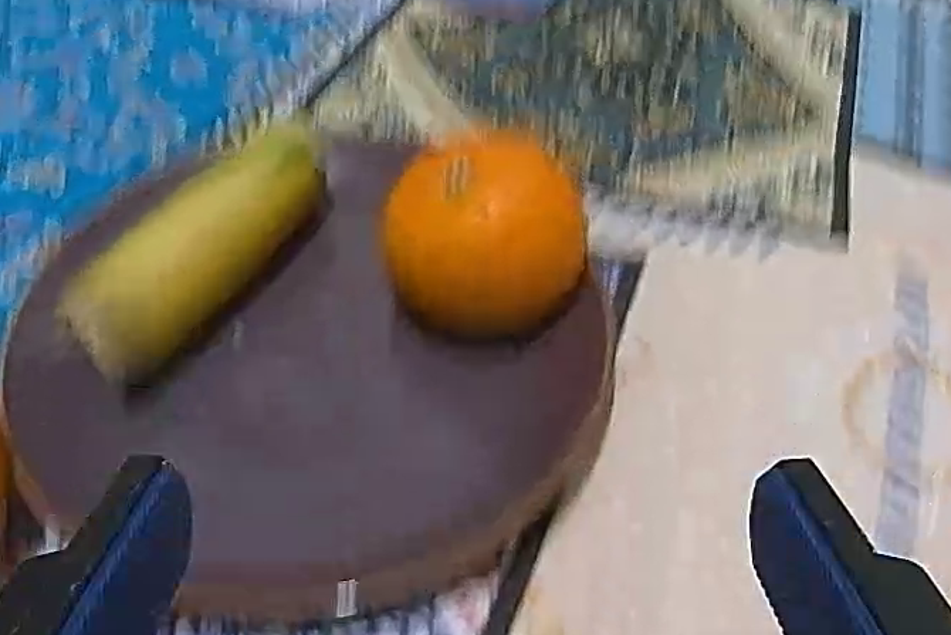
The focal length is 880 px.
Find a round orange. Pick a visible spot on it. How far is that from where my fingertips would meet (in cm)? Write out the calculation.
Where the fingertips would meet: pixel (473, 495), depth ≈ 12.9 cm
Round orange: pixel (479, 225), depth ≈ 25.5 cm
Forward = object depth − fingertip depth = 25.5 − 12.9 = 12.6 cm
Right of the fingertips ≈ 0.3 cm
Down from the fingertips ≈ -4.5 cm
Distance = √(forward² + right² + down²) = √(12.6² + 0.3² + (-4.5)²) = 13.4 cm
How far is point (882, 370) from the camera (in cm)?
27.2
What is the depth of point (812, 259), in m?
0.312
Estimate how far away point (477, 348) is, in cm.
27.3
